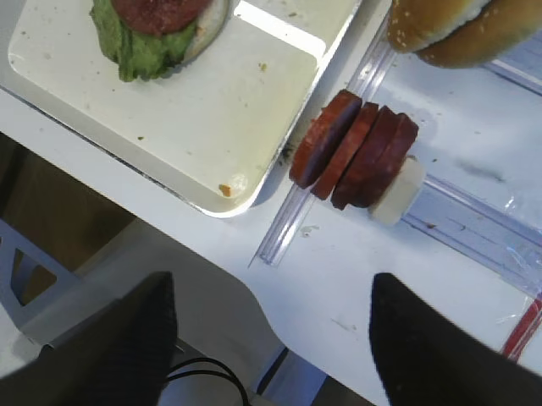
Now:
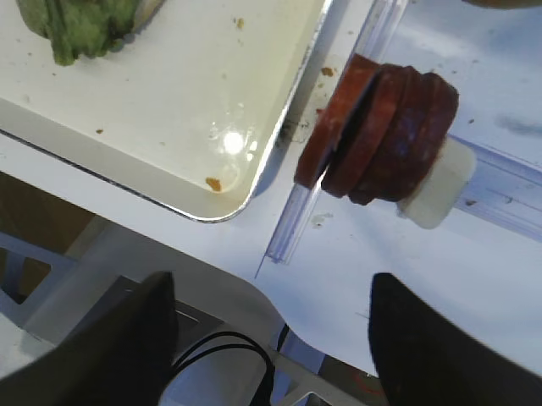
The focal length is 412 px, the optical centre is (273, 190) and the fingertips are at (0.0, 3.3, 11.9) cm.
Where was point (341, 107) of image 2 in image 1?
[328, 118]
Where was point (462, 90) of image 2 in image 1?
[428, 136]
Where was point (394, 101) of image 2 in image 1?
[368, 123]
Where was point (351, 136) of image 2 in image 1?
[334, 147]
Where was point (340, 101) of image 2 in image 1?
[328, 114]
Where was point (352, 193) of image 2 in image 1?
[333, 196]
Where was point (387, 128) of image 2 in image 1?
[361, 143]
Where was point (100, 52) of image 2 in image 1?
[154, 75]
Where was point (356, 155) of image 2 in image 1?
[337, 159]
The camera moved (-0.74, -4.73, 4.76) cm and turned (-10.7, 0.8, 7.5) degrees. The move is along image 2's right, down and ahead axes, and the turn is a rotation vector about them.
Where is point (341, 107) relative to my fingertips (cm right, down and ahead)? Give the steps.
Same point in image 1: (328, 118)
Lens distortion: small
With the camera's turn undone = (328, 118) rotated by (10.7, -0.8, -7.5) degrees = (309, 29)
Shift in y = 29 − 107 = -78 px
Pixels from centre = 29 − 190 = -161 px
Depth = (focal length × move down − pixels from centre × move ahead) ÷ shift = (412 × (-4.73) − (-161) × 4.76) ÷ (-78) = (-1948.76 − (-766.36)) ÷ (-78) = -1182.4 ÷ (-78) = 15.2 cm
Right of the camera = (x − centre x) × depth ÷ focal length = (341 − 273) × 15.2 ÷ 412 = 2.5 cm
Down from the camera = (y − centre y) × depth ÷ focal length = (107 − 190) × 15.2 ÷ 412 = -3.1 cm
Offset = (right, down, depth) − fingertips = (2.5, -3.1, 15.2) − (0.0, 3.3, 11.9) = (2.5, -6.4, 3.3) cm
Between the fingers? no
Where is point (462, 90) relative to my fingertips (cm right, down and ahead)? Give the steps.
Same point in image 1: (428, 136)
Lens distortion: small
With the camera's turn undone = (428, 136) rotated by (10.7, -0.8, -7.5) degrees = (415, 35)
Shift in y = 35 − 90 = -55 px
Pixels from centre = 35 − 190 = -155 px
Depth = (focal length × move down − pixels from centre × move ahead) ÷ shift = (412 × (-4.73) − (-155) × 4.76) ÷ (-55) = (-1948.76 − (-737.8)) ÷ (-55) = -1210.96 ÷ (-55) = 22.0 cm
Right of the camera ≈ 10.0 cm
Down from the camera ≈ -5.2 cm
Offset = (right, down, depth) − fingertips = (10.0, -5.2, 22.0) − (0.0, 3.3, 11.9) = (10.0, -8.5, 10.1) cm
Between the fingers? no
